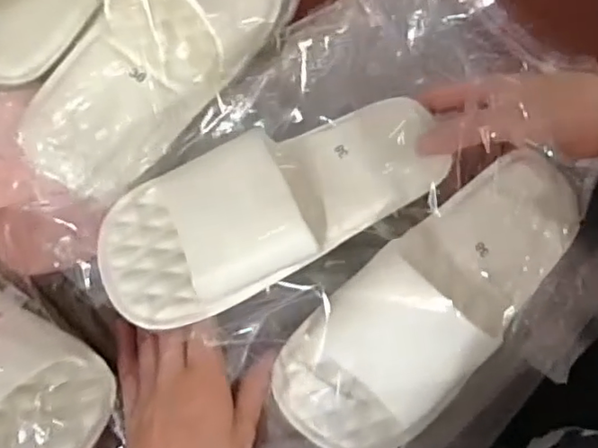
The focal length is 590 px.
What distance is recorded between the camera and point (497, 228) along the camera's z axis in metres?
0.373

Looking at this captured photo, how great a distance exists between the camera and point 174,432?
13.36 inches

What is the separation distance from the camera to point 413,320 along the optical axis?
0.330 m

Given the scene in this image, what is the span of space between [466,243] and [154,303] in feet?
0.640

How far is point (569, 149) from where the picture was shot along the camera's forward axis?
344mm

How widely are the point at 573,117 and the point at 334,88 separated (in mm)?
178

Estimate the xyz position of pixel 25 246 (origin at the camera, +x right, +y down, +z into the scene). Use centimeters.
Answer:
(-17.2, 1.4, 41.2)

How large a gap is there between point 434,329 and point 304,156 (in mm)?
148

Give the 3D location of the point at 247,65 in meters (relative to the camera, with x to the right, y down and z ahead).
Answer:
(-0.033, -0.112, 0.425)

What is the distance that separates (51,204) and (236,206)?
10.7 centimetres

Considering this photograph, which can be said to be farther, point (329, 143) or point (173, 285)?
point (329, 143)

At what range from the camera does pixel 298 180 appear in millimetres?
397

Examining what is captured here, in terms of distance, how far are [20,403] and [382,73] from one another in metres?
0.316

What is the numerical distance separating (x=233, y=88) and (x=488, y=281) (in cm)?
21.9

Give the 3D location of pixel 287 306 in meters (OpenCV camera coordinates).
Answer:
(-0.005, 0.052, 0.381)

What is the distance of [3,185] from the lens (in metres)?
0.387

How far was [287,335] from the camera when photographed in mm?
377

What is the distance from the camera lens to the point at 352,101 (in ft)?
1.458

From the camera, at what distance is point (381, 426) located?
36.1 cm
